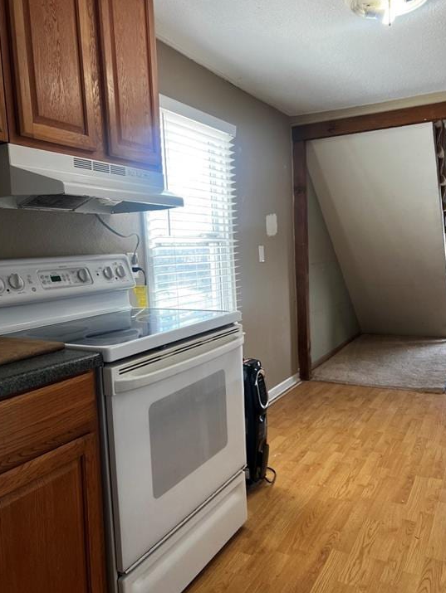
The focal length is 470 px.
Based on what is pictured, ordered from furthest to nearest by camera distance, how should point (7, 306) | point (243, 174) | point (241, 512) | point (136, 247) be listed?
point (243, 174)
point (136, 247)
point (241, 512)
point (7, 306)

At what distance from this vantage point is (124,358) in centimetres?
132

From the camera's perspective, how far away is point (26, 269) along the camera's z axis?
167 centimetres

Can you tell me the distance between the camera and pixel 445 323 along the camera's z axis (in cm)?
540

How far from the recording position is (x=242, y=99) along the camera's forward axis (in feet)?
10.4

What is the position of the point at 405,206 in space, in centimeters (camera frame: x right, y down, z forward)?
(169, -83, 438)

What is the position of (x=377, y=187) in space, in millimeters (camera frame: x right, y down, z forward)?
(1407, -991, 4310)

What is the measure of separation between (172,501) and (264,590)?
48cm

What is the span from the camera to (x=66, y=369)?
1.16 metres

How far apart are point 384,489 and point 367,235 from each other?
310 cm

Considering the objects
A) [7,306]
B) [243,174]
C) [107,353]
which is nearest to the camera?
[107,353]

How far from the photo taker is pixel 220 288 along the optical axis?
2.95m

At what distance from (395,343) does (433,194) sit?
1.86 metres

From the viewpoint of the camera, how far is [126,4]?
5.75ft

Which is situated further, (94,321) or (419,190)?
(419,190)

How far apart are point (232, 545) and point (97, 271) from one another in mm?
1221

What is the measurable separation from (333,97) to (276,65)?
0.84 m

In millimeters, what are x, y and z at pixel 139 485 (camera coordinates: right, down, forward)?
(-241, 550, 1373)

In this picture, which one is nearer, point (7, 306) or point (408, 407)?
point (7, 306)

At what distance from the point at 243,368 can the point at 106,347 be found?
1.10 m

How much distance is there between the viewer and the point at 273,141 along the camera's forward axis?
3.62 meters

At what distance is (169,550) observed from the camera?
1512mm

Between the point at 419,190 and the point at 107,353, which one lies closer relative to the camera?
the point at 107,353
